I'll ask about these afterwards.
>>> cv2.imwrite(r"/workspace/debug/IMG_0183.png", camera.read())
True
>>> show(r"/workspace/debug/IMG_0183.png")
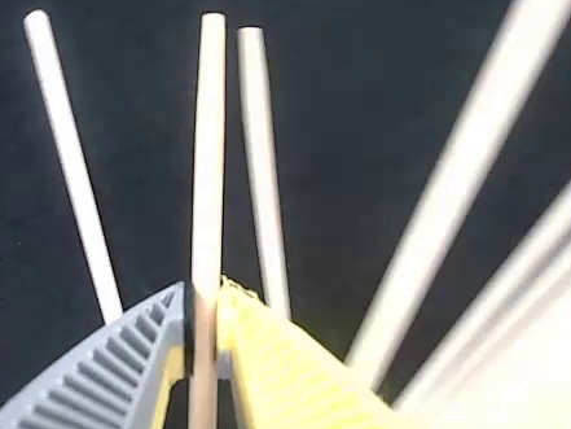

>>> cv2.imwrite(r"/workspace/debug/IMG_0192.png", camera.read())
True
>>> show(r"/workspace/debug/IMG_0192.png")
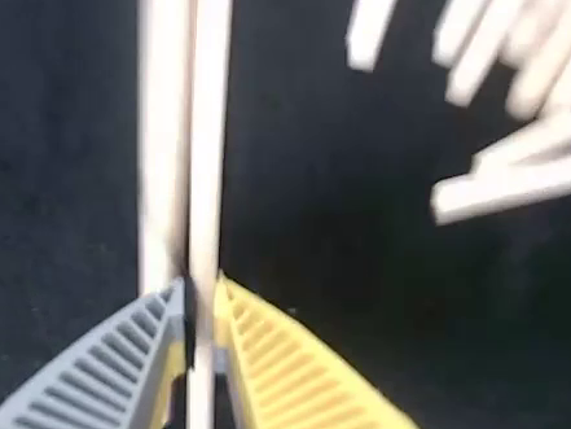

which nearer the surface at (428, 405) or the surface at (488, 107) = the surface at (488, 107)
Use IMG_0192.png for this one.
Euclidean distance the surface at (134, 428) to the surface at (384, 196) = 2.4 inches
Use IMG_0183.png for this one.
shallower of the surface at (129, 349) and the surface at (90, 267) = the surface at (129, 349)
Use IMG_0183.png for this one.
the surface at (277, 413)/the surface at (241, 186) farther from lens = the surface at (241, 186)
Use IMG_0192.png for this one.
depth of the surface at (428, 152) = 4.4 inches
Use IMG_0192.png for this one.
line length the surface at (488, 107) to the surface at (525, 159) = 0.5 inches
